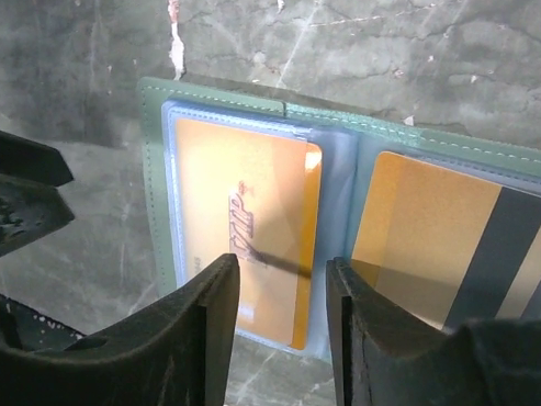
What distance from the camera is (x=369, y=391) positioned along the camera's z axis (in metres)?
0.07

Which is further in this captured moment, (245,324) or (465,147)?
(245,324)

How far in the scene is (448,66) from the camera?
11.5 cm

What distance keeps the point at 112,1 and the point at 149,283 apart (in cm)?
12.4

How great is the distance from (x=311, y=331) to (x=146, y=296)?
0.09 meters

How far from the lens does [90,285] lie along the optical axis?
23.8cm

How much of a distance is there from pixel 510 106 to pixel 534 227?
0.114 feet

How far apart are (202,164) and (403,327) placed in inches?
4.03

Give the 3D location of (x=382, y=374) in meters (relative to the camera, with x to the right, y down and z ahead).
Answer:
(0.014, 0.021, 0.052)

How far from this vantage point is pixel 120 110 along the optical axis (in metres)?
0.18

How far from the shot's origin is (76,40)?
173 mm

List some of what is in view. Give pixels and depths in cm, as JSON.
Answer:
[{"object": "sage-green card holder", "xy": [213, 100], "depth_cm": 15.4}]

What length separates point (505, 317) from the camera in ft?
0.43

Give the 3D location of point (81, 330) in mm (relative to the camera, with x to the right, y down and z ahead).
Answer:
(-113, 77, 263)

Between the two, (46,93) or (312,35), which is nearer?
(312,35)

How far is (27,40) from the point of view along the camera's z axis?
185 mm

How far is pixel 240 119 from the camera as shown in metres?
0.14
